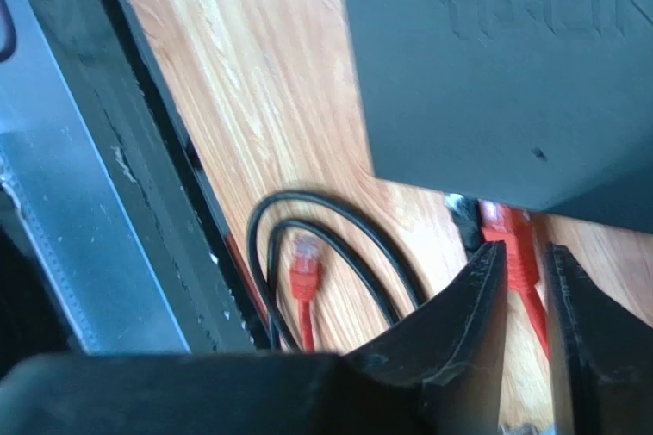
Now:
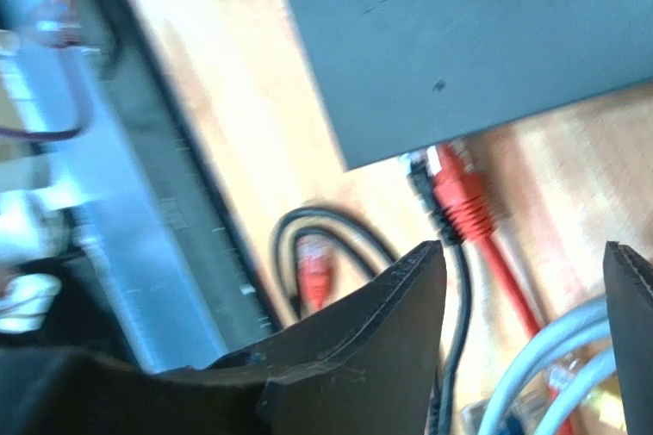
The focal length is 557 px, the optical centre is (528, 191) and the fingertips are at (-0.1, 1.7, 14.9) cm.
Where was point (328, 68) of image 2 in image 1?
[381, 66]
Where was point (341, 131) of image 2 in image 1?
[377, 141]
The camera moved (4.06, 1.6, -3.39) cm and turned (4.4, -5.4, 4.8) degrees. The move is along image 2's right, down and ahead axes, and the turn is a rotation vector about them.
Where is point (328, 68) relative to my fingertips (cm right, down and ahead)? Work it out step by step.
Match in image 1: (381, 66)
Lens distortion: small
With the camera's turn undone = (381, 66) rotated by (-4.4, 5.4, -4.8) degrees = (430, 122)
Shift in x = 430 - 328 = 102 px
Pixels from centre = 430 - 528 = -98 px
Depth = (focal length * move right - pixels from centre * move ahead) / shift = (557 * 4.06 - (-98) * (-3.39)) / 102 = (2261.42 - 332.22) / 102 = 1929.2 / 102 = 18.9 cm
Right of the camera = (x - centre x) * depth / focal length = (328 - 528) * 18.9 / 557 = -6.8 cm
Down from the camera = (y - centre y) * depth / focal length = (68 - 191) * 18.9 / 557 = -4.2 cm
From the fingertips = (right, down, depth) - fingertips = (-6.8, -4.2, 18.9) - (-0.1, 1.7, 14.9) = (-6.7, -5.9, 4.0) cm
Between the fingers? no
